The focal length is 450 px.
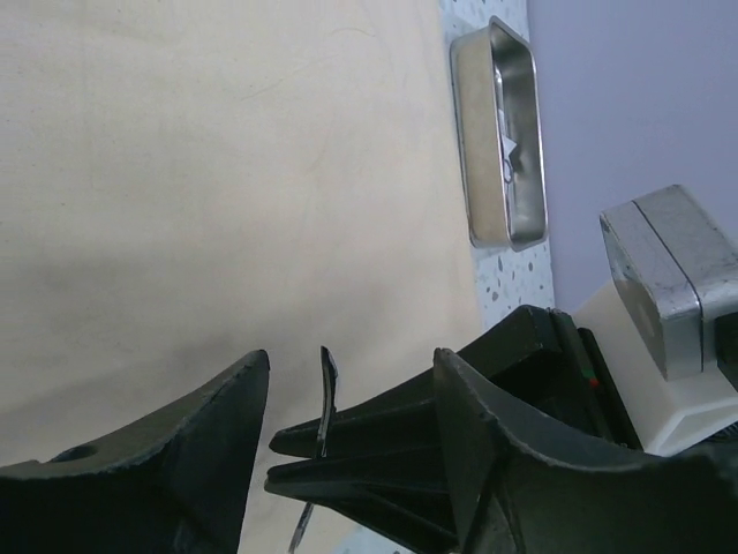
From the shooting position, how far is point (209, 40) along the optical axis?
0.23m

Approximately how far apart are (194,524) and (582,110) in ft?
2.48

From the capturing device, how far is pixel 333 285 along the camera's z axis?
0.30 metres

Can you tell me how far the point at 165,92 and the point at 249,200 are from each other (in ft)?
0.21

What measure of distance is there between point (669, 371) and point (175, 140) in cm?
21.7

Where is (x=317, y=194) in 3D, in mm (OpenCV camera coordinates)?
(-38, -55, 289)

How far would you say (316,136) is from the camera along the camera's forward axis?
290 millimetres

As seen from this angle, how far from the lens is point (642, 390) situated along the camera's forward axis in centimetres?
13.9

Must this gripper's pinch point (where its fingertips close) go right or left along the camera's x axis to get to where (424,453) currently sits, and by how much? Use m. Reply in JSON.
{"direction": "right", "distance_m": 0.026}

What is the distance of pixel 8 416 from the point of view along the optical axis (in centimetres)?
15.7

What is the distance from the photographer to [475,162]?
0.46 metres

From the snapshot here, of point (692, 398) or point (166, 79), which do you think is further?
point (166, 79)

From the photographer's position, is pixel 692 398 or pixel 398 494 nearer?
pixel 692 398

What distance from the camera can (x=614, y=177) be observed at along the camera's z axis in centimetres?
67.6

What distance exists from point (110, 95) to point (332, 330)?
0.18 m

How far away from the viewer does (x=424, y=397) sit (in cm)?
17.3

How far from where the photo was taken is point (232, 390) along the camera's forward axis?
0.11 m

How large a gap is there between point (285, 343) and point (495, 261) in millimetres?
351

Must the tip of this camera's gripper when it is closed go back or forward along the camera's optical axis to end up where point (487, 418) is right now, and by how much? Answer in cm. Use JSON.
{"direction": "back", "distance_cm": 6.1}

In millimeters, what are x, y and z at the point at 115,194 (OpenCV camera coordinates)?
(-110, -36, 188)

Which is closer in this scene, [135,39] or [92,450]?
[92,450]

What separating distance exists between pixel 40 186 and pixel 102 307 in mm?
51

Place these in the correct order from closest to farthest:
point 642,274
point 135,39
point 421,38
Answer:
point 642,274, point 135,39, point 421,38

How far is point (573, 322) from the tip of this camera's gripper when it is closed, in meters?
0.09

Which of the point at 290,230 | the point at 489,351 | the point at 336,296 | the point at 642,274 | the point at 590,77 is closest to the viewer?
the point at 642,274

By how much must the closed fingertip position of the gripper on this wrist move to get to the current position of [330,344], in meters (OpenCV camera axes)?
(-0.022, 0.017, 0.146)

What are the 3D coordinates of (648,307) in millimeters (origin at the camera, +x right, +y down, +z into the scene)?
(72, 7, 118)
